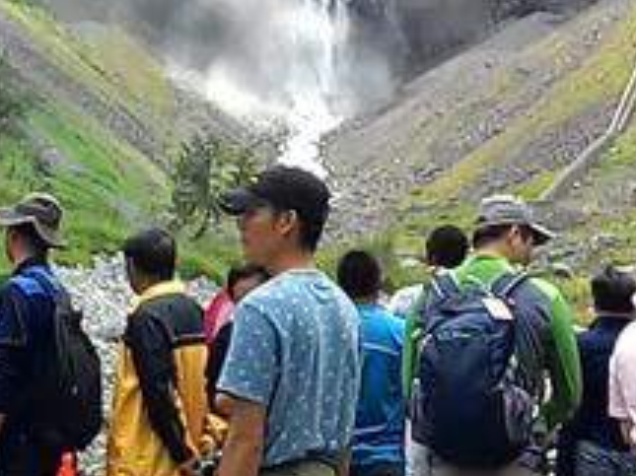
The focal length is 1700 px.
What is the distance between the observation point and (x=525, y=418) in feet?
24.8

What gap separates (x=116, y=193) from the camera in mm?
78383

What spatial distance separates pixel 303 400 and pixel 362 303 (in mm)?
3255

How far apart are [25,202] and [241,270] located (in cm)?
142

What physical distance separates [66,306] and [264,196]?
252 centimetres

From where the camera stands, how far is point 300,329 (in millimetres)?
5568

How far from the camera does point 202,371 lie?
8275 mm

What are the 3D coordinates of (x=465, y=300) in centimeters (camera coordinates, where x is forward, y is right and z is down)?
(753, 64, 27)

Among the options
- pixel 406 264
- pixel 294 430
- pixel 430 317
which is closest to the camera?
pixel 294 430

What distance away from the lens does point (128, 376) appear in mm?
8116

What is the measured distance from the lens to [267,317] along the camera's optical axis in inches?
218

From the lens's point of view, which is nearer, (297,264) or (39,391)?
(297,264)

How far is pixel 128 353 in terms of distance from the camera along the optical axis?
797cm

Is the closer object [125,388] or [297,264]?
[297,264]

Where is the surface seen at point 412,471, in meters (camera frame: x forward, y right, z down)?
(8.63, 0.47, 1.16)

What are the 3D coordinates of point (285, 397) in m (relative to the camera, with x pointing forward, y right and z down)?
(5.53, -0.11, 0.51)

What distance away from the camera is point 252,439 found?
17.8 ft

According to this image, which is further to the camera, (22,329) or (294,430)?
(22,329)

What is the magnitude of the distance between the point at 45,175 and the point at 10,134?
828 cm

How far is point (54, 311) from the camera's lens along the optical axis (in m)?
7.83

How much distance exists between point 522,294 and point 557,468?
158cm

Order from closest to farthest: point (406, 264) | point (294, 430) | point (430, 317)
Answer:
point (294, 430) < point (430, 317) < point (406, 264)

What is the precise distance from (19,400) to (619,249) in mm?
55000
